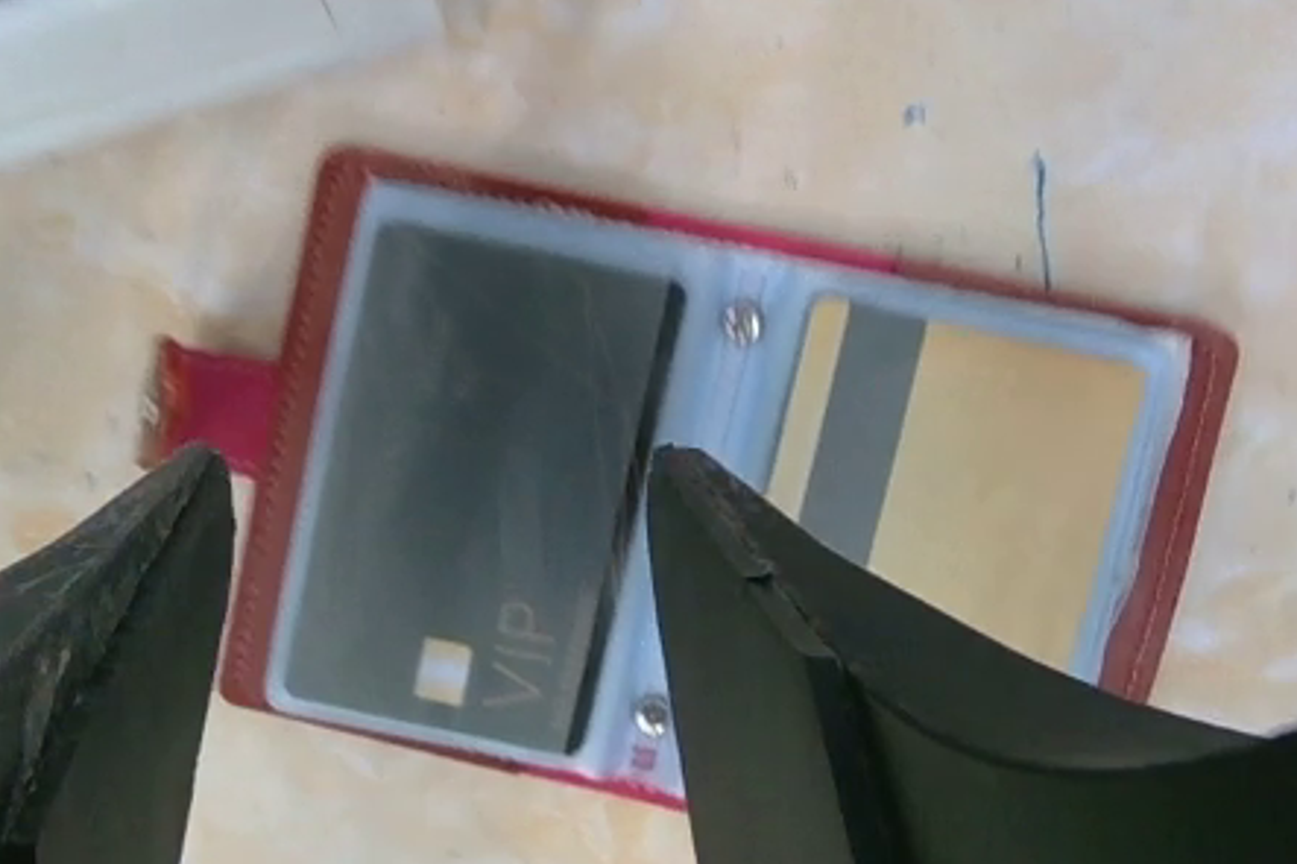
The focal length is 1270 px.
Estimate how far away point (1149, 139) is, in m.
0.214
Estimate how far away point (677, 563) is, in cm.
13.1
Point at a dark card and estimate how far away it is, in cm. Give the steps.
Location: (490, 423)
Edges: (424, 725), (526, 250)
Size in pixels = sqrt((526 - 424)^2 + (725 - 250)^2) = 486 px
True size ≈ 8.5 cm
Depth = focal length * true size / size in pixels = 1270 * 8.5 / 486 = 22.2 cm
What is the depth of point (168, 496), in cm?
12.4
